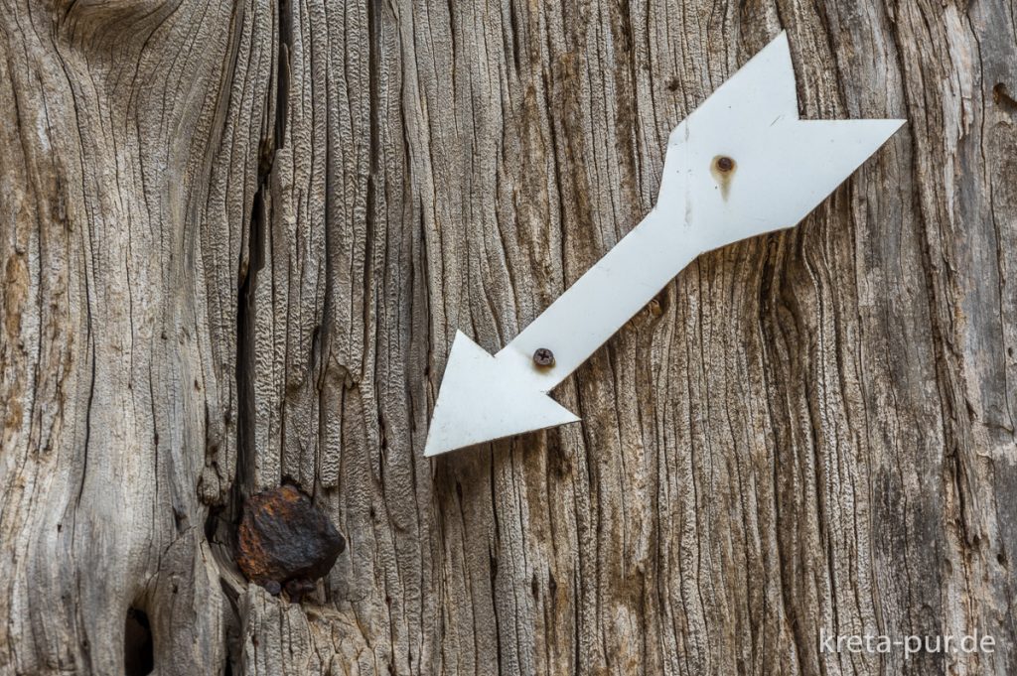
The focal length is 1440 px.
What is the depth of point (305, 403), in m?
0.505
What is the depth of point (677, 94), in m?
0.526
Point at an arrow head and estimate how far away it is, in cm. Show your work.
Pixel: (488, 400)
Endpoints: (438, 400), (579, 419)
Span in the image = √((579 − 438)² + (419 − 400)²) = 142 px
Physical span ≈ 4.9 cm
Depth = focal length × physical span / span in the image = 1440 × 4.9 / 142 = 49.7 cm
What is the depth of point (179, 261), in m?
0.499
